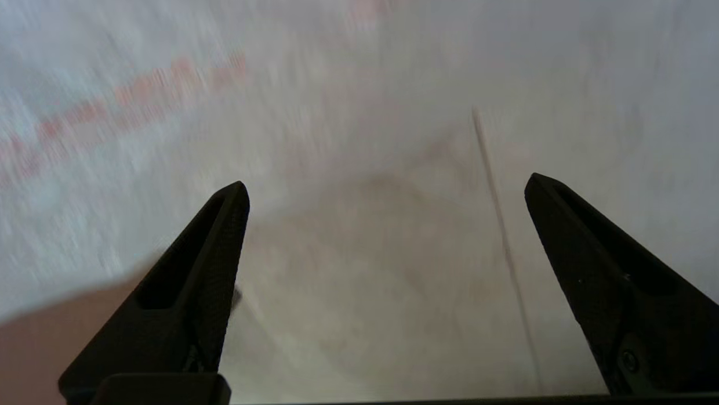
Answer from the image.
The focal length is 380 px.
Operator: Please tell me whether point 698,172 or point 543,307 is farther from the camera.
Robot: point 543,307
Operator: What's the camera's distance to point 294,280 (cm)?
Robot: 41.4
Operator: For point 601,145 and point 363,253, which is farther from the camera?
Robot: point 363,253
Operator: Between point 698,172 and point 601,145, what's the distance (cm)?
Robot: 7.1
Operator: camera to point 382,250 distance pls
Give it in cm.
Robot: 37.2
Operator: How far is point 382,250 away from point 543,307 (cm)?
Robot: 17.1
